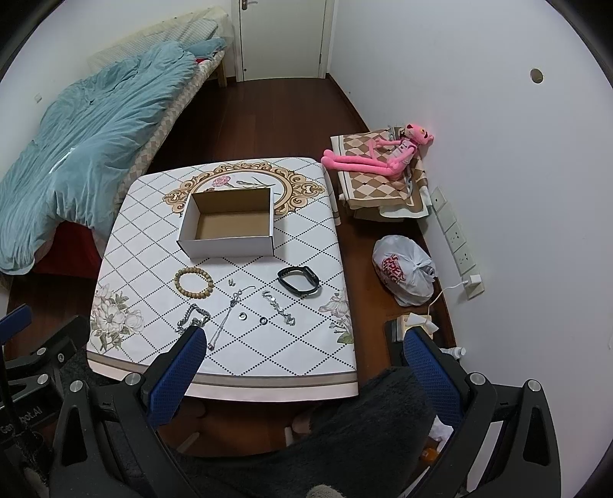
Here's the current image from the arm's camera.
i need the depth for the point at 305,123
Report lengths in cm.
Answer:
147.3 cm
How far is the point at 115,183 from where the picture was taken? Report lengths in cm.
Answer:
48.5 cm
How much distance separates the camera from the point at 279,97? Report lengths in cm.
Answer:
168.6 cm
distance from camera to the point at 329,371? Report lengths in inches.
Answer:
14.5 in
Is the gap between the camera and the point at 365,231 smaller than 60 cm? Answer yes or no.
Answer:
No
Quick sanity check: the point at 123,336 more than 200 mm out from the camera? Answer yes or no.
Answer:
Yes
